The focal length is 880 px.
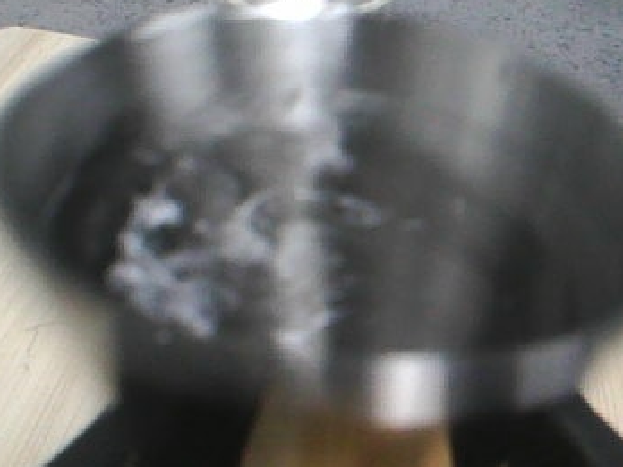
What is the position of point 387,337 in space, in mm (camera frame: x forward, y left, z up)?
(107, -9, -13)

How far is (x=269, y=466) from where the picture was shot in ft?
0.24

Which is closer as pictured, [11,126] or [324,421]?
[324,421]

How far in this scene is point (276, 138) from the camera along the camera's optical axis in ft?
0.35

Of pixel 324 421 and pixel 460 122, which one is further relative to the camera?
pixel 460 122

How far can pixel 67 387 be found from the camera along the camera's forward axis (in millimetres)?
188

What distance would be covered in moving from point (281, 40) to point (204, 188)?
0.02 metres

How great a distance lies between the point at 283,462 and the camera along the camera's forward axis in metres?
0.07

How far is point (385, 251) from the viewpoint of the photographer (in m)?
0.11

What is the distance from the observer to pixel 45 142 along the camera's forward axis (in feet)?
0.32

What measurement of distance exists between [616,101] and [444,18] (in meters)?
0.08

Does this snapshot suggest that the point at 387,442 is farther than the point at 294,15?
No

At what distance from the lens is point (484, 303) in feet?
0.33

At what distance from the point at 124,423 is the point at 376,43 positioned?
53 mm

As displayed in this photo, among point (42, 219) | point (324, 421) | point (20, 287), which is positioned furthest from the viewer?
point (20, 287)

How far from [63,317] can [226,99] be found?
113mm

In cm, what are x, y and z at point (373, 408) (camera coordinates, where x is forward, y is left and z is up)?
(6.9, -0.5, -1.3)

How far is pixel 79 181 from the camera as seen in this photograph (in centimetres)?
9.9

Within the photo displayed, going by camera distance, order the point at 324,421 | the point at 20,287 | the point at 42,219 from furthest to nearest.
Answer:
1. the point at 20,287
2. the point at 42,219
3. the point at 324,421

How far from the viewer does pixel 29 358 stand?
193mm

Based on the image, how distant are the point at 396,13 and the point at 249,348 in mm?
291

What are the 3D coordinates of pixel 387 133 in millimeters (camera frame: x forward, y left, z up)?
(108, -9, 12)
